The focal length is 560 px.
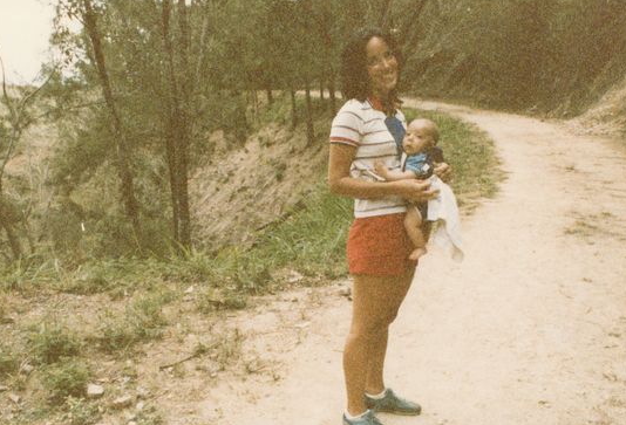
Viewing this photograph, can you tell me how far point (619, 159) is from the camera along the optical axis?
10.7m

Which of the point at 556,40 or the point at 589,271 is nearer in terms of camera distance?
the point at 589,271

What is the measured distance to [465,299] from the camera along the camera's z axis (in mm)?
5057

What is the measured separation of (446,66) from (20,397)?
1131 inches

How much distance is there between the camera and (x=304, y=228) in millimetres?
7879

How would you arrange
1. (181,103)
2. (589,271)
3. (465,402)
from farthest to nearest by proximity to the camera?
(181,103) > (589,271) > (465,402)

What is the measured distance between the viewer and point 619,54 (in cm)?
1771

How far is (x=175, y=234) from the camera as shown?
16.8 meters

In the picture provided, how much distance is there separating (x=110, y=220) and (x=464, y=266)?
64.1 feet

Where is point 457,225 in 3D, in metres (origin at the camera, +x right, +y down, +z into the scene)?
(0.71, 0.06, 2.77)

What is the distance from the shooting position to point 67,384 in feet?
12.2

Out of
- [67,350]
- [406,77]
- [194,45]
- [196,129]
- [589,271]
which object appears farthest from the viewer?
[406,77]

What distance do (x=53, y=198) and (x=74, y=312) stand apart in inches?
926

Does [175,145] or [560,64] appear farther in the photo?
[560,64]

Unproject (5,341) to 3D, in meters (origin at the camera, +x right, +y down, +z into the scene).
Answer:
(-2.44, 1.02, 4.42)

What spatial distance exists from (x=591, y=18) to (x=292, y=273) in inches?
673

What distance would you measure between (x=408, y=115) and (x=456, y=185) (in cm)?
1208

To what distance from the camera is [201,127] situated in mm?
19602

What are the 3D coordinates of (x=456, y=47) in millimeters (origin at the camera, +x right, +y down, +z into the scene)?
(6801, -7838, 26553)

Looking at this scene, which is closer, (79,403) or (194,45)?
(79,403)

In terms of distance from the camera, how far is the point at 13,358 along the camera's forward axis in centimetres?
407

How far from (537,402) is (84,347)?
10.6 feet

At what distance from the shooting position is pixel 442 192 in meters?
2.66
